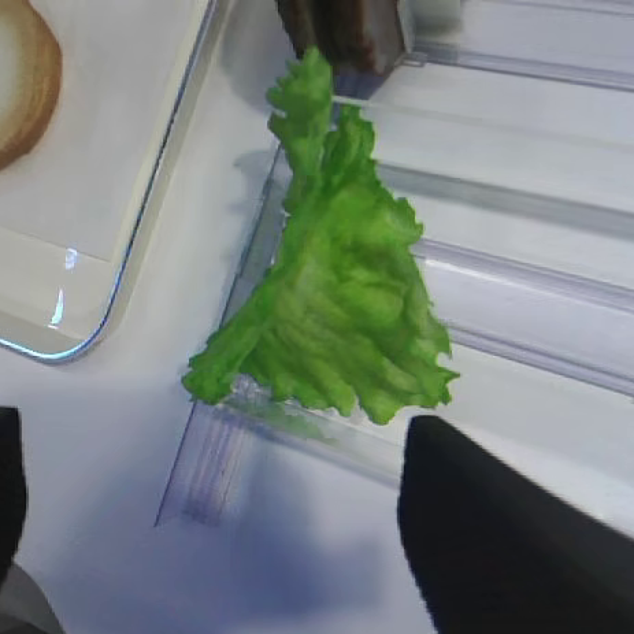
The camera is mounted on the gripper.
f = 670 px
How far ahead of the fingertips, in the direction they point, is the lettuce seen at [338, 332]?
Looks like 8.7 cm.
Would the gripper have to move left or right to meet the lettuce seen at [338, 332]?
Right.
